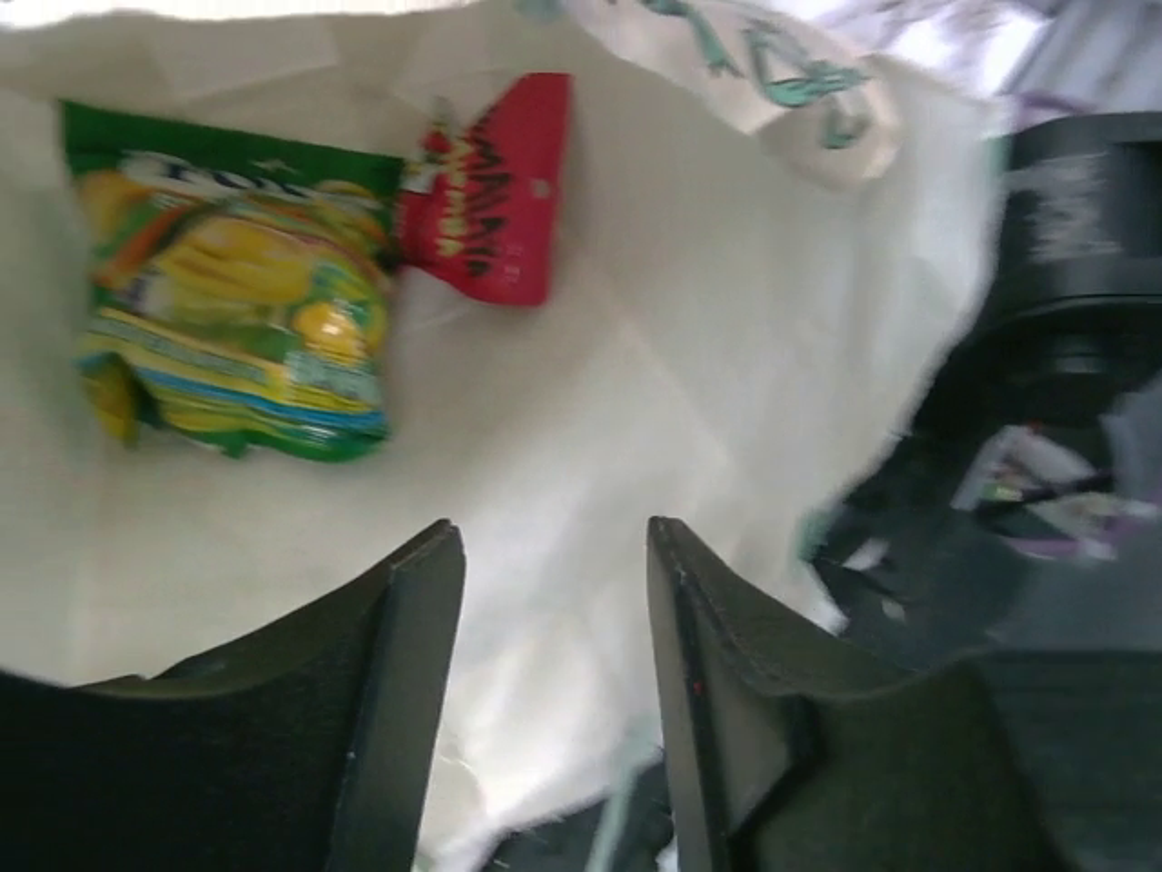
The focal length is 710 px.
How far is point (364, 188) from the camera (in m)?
0.310
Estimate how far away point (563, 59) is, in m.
0.268
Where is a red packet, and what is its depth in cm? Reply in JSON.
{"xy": [482, 189], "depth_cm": 27.8}
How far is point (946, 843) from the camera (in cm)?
3.8
